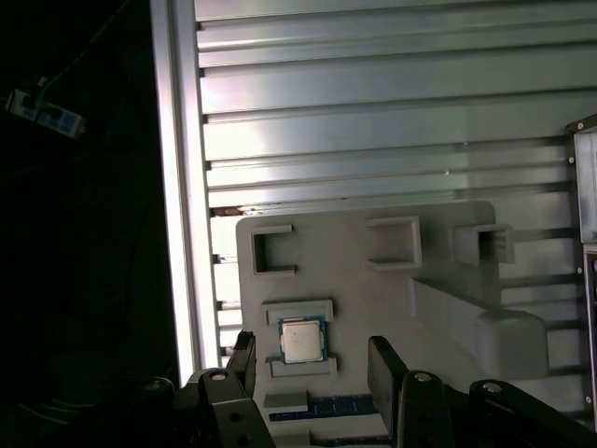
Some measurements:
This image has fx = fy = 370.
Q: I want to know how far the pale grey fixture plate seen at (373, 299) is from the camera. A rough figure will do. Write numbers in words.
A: Thirty-one centimetres
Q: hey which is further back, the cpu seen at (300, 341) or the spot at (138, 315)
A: The spot at (138, 315)
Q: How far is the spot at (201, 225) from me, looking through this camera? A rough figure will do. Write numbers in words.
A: Thirty-two centimetres
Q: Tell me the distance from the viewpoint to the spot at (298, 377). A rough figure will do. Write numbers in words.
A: Thirty centimetres
